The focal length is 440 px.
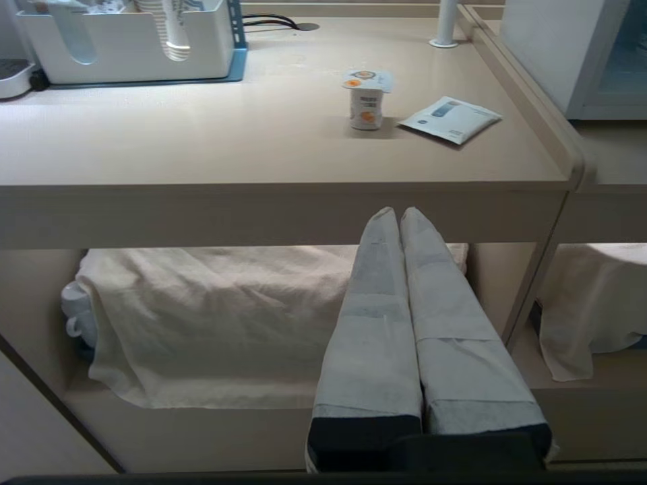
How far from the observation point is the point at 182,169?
52.9 cm

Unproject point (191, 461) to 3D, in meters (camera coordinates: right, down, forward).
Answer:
(-0.304, 0.507, 1.031)

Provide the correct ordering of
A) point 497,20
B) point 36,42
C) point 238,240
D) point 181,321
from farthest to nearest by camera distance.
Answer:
point 497,20
point 181,321
point 36,42
point 238,240

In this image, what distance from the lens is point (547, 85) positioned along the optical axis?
24.10 inches

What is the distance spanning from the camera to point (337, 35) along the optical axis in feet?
2.982

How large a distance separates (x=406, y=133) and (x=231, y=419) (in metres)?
0.654

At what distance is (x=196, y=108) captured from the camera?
65.3 cm

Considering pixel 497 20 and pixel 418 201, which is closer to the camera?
pixel 418 201

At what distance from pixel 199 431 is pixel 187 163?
0.624m

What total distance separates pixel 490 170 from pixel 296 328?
47.1 cm

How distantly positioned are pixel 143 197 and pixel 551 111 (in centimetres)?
52.6

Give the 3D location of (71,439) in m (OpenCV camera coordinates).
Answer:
(-0.515, 0.404, 0.935)

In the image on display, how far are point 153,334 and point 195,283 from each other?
0.431 ft

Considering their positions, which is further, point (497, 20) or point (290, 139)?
point (497, 20)

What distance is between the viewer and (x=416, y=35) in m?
0.901

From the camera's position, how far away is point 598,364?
845 millimetres

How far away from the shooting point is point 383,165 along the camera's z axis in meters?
0.523

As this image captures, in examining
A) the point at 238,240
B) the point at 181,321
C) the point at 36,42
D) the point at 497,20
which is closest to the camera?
the point at 238,240

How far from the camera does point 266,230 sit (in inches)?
21.52

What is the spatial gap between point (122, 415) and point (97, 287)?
0.883 ft

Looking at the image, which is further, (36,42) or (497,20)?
(497,20)

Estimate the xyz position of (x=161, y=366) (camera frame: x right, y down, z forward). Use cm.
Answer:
(-31.2, 24.0, 87.2)

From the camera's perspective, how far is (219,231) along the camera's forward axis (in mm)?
552
